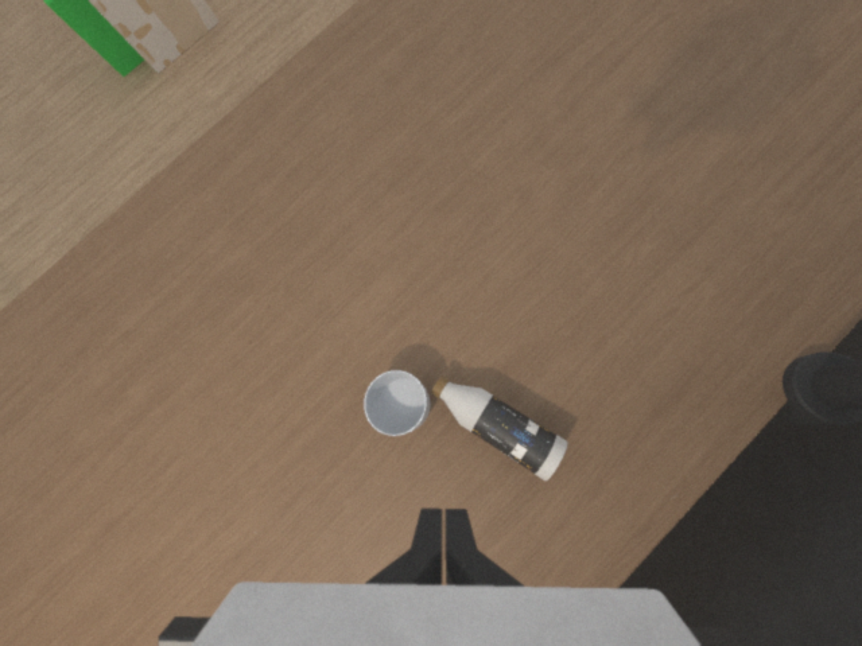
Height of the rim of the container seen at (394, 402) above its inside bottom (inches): 2
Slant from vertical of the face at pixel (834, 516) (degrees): 0
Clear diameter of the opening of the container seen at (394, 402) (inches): 3
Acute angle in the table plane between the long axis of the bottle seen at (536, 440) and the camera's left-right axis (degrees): 33
